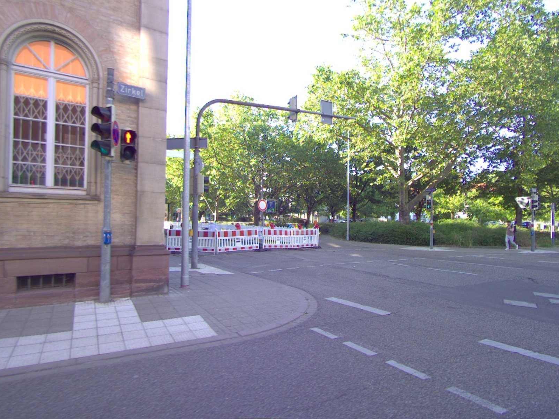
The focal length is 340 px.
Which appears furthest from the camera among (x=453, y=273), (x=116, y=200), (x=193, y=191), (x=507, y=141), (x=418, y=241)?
(x=507, y=141)

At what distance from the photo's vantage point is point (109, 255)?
6.09 meters

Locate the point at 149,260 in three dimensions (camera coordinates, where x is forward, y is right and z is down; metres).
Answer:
(6.41, -2.48, 0.93)

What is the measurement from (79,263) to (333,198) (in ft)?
154

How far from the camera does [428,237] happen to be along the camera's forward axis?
2132 centimetres

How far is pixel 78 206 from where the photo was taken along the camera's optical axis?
588 centimetres

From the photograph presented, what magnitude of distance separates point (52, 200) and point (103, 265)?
136cm

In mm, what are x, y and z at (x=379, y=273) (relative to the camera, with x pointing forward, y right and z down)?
(9505, 2706, 1684)

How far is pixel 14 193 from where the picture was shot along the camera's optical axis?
5.33 m

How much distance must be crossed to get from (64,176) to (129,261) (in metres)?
1.92

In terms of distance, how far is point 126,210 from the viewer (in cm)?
639

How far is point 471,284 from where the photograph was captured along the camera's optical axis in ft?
27.4

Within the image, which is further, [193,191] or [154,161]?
[193,191]

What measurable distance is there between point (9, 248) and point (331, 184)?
131ft

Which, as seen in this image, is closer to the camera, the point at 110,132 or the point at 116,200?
the point at 110,132

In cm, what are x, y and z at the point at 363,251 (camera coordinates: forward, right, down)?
(1591, 379, 187)

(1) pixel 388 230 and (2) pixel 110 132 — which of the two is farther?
(1) pixel 388 230

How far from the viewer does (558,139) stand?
2662cm

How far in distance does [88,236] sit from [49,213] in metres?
0.72

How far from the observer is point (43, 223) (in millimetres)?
5583

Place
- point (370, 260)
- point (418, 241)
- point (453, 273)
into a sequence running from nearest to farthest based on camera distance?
1. point (453, 273)
2. point (370, 260)
3. point (418, 241)

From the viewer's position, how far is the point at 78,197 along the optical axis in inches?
231

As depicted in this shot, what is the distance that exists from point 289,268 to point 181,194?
14.6ft
